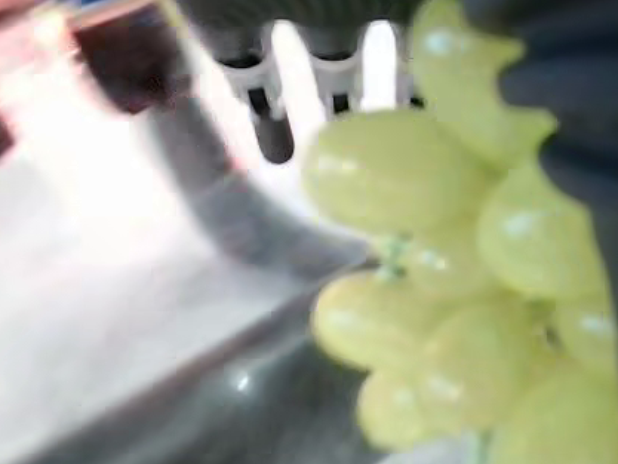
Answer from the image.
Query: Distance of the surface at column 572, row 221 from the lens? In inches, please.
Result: around 2.6 inches
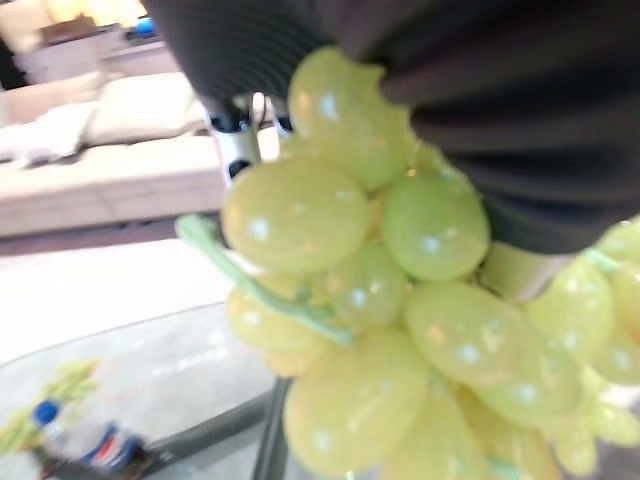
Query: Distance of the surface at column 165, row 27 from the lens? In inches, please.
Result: around 2.5 inches
